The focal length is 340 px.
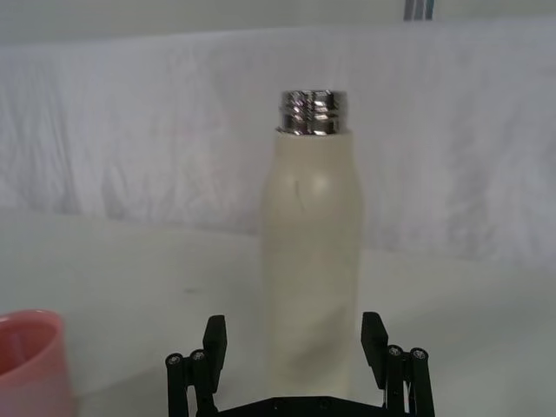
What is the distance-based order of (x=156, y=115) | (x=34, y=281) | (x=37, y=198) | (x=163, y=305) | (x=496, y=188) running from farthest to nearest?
(x=37, y=198), (x=156, y=115), (x=496, y=188), (x=34, y=281), (x=163, y=305)

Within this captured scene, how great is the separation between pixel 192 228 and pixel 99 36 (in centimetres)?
46.8

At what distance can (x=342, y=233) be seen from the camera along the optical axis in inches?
8.15

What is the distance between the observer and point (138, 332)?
0.341 m

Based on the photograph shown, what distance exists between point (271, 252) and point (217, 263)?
0.884ft

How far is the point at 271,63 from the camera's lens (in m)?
0.505

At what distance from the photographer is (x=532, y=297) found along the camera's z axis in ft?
1.283

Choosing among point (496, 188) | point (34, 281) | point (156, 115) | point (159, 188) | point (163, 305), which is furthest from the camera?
point (159, 188)

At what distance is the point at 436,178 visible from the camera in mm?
504

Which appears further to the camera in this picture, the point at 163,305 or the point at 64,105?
the point at 64,105

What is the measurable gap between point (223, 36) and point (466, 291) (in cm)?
48.9

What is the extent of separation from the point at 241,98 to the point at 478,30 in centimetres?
33.1

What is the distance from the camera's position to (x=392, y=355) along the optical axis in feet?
0.476

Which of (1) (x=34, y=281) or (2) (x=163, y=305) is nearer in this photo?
(2) (x=163, y=305)

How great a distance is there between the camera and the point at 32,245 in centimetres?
52.5

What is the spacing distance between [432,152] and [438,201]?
3.05 inches

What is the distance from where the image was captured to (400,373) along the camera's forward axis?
0.139m

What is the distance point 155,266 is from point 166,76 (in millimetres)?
310

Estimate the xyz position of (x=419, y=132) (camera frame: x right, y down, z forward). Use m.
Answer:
(0.197, -0.116, 0.486)

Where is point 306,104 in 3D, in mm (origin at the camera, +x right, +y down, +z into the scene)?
(14, -59, 184)

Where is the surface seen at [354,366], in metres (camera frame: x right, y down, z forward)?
(0.064, 0.133, 0.298)

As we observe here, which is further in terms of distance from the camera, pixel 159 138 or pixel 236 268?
pixel 159 138

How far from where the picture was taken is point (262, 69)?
51.0 centimetres
